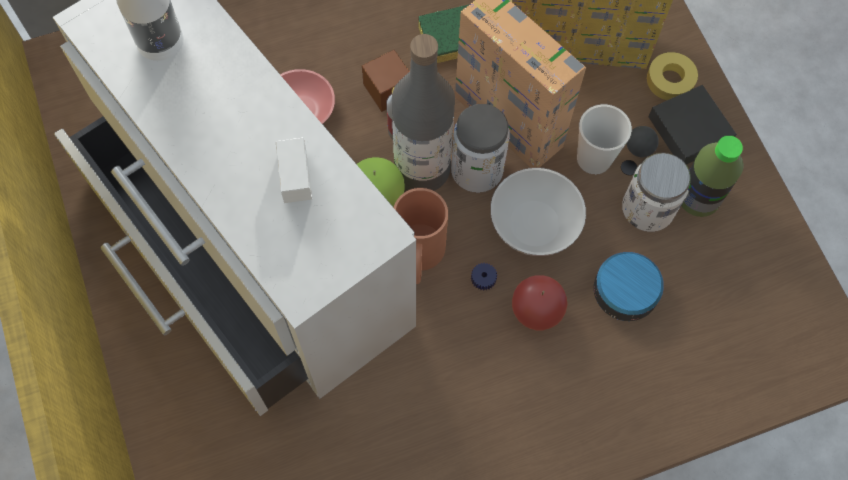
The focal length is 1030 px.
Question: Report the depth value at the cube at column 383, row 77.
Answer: 4.6 feet

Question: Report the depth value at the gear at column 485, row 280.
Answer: 4.4 feet

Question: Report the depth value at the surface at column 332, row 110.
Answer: 4.7 feet

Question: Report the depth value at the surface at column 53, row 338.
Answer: 3.5 feet

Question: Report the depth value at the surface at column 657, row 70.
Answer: 4.7 feet

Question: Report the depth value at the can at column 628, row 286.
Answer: 4.3 feet

